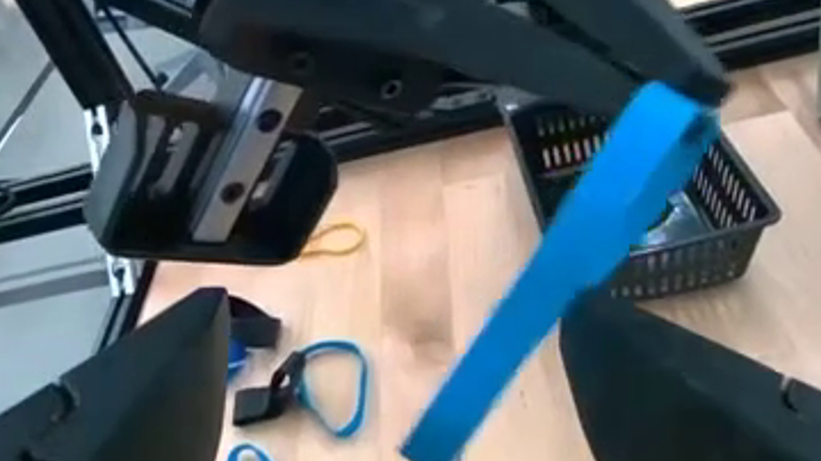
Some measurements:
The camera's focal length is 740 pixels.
(1) In comparison to the black basket @ (694, 254), how is the blue loop clip @ (664, 131) placed relative to the camera: closer or farther?
Solution: Closer
(2) With the gripper held still, toward which side of the image should the blue loop clip @ (664, 131) be moved to come in line with it?
Solution: Left
(3) what's the camera-frame offset from the small black clip @ (263, 402) to the blue loop clip @ (664, 131) (left/right, up/down, forward/back)? Give it in inches.
Solution: 3.3 inches right; 5.2 inches up; 13.6 inches back
(4) Looking at the image, is the black basket @ (694, 254) to the left or to the right of the gripper's fingertips?
Solution: Right
(5) Determine whether the blue loop clip @ (664, 131) is down or up from the black basket @ (694, 254) in the image.
Solution: Up
